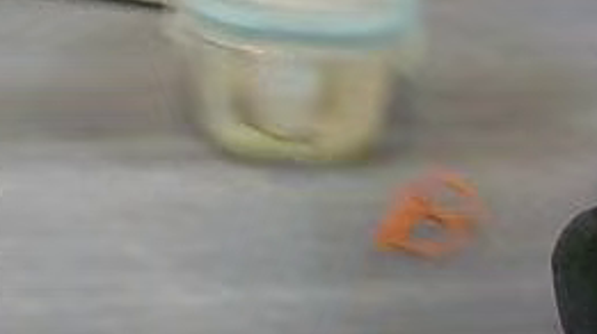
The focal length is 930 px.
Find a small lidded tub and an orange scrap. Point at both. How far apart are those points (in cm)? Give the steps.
Small lidded tub: pixel (300, 37), depth ≈ 23.7 cm
Orange scrap: pixel (428, 218), depth ≈ 24.0 cm
Gap in the image plane ≈ 5.7 cm
Depth gap = 24.0 − 23.7 = 0.3 cm
Distance = √(gap in the image plane² + depth gap²) = √(5.7² + 0.3²) = 5.7 cm
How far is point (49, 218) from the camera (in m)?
0.236
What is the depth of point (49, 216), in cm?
23.7
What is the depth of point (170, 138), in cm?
27.3
